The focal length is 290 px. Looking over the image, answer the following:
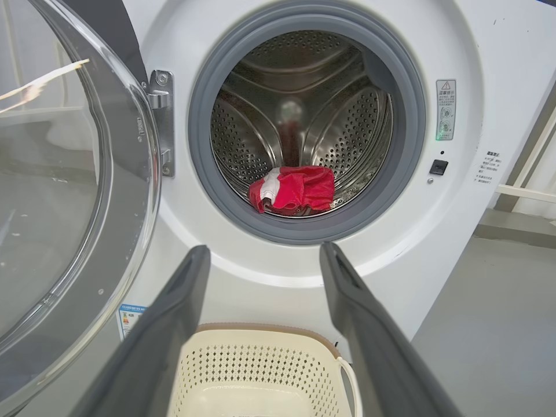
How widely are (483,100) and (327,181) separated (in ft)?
0.838

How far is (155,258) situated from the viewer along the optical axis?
435 millimetres

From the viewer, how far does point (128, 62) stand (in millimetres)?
253

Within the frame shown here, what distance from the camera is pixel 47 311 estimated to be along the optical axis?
0.728 feet

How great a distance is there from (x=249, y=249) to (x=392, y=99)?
30.5 cm

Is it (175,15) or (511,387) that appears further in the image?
(511,387)

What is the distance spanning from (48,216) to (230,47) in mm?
256

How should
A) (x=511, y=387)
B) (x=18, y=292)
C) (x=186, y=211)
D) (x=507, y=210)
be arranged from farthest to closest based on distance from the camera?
(x=507, y=210), (x=511, y=387), (x=186, y=211), (x=18, y=292)

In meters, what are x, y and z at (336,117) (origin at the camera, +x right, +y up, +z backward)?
(0.139, 0.216, -0.661)

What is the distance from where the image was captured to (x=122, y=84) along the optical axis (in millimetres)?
186

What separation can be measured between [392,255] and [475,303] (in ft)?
1.966

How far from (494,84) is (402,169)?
14.6 cm

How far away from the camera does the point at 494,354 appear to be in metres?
0.673

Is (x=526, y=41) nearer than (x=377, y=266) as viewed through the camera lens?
Yes

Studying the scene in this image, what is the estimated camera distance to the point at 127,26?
239 mm

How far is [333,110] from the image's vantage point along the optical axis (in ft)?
2.146

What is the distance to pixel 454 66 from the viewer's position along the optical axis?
0.334 metres

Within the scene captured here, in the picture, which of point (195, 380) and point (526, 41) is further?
point (195, 380)

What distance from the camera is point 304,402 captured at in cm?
50.6

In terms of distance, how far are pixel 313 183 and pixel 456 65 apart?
27.2 cm

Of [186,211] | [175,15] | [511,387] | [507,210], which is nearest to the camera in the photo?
[175,15]

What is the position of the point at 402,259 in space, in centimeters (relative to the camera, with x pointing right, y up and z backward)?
(19.7, -8.1, -45.1)

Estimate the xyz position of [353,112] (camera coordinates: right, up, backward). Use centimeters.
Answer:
(17.6, 22.3, -64.9)
